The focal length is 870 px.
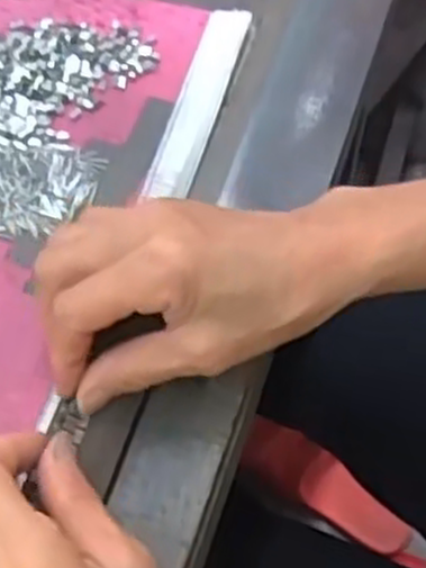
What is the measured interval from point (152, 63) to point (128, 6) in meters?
0.045

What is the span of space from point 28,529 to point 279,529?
13.73 inches

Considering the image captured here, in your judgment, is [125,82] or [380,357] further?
[380,357]

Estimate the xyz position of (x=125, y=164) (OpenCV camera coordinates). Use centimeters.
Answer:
(-4.4, -6.0, 43.4)

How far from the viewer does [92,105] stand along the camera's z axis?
1.473 ft

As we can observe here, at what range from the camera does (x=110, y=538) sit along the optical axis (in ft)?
1.024

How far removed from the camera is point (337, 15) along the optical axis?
18.74 inches

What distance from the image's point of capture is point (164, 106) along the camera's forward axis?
1.473ft

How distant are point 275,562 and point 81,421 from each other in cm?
28.8

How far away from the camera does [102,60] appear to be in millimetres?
459

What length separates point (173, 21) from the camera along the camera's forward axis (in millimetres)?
473

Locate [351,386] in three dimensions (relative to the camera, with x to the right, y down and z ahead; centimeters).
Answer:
(9.2, 6.8, 59.3)

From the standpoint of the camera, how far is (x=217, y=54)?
0.460 m

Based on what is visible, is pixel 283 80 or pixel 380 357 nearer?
pixel 283 80

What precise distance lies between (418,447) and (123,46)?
12.64 inches

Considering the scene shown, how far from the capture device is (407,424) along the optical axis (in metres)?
0.586

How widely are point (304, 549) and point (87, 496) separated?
0.312m

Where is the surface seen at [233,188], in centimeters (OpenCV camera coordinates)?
(1.0, -4.8, 44.0)

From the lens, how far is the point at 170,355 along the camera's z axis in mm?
339

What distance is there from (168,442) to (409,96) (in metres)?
0.852
